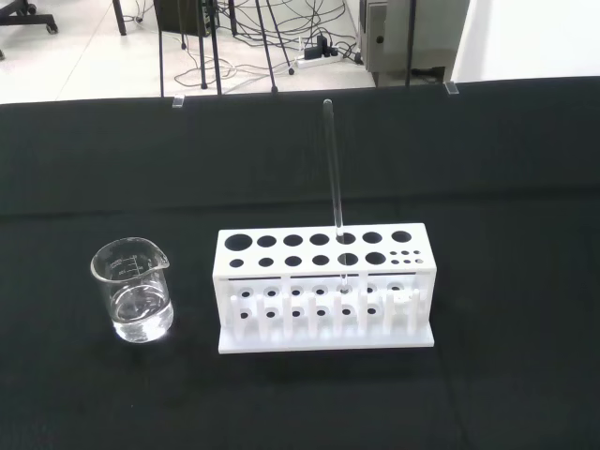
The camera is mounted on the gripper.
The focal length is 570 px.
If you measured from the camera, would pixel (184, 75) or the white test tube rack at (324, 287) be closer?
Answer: white test tube rack at (324, 287)
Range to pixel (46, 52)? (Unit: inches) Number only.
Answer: 118.9
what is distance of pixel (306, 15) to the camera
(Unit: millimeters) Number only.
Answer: 3331
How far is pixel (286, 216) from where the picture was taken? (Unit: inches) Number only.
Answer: 30.9
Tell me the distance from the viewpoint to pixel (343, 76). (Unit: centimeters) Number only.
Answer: 276.3
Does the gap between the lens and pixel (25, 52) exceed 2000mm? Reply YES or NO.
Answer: YES
